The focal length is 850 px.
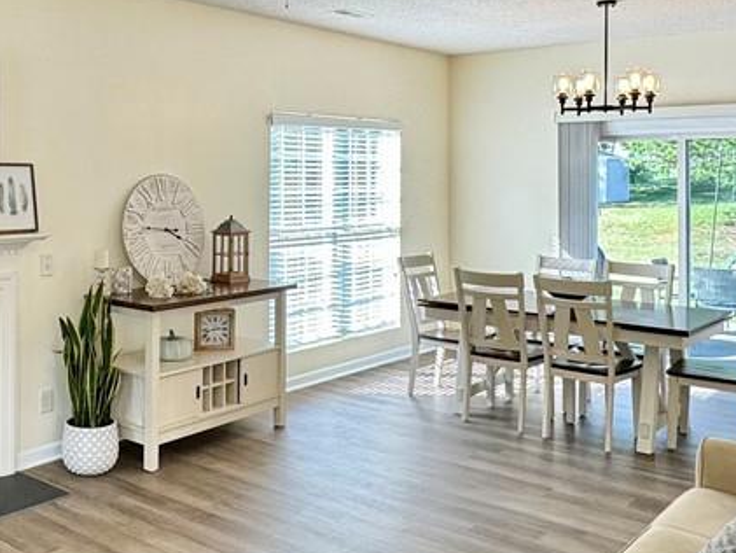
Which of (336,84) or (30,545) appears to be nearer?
(30,545)

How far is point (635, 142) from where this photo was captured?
7.44 meters

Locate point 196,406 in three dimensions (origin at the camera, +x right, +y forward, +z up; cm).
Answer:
(-100, 489, -74)

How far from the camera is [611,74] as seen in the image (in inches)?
291

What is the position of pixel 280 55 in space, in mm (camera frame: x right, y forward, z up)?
(-631, 5982, 1599)

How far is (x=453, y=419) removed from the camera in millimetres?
5897

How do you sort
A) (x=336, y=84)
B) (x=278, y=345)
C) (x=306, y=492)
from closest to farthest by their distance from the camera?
1. (x=306, y=492)
2. (x=278, y=345)
3. (x=336, y=84)

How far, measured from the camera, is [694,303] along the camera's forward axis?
7410mm

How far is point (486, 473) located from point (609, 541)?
89 cm

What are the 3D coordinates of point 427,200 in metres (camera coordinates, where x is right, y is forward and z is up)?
(0.50, 7.96, 0.72)

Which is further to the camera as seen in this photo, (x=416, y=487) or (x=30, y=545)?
(x=416, y=487)

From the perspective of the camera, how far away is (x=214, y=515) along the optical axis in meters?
4.04

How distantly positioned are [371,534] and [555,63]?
488 cm

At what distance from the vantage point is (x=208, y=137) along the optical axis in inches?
213

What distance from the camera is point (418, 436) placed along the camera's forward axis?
5469mm

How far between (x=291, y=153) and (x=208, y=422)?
7.22 feet

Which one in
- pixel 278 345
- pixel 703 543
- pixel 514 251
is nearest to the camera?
pixel 703 543

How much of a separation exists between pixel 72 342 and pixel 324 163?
282 cm

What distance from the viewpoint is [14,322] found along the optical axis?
4188 mm

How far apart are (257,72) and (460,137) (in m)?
2.86

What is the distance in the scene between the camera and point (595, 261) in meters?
7.30

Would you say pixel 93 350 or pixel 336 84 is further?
pixel 336 84

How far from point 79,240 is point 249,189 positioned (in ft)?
5.07
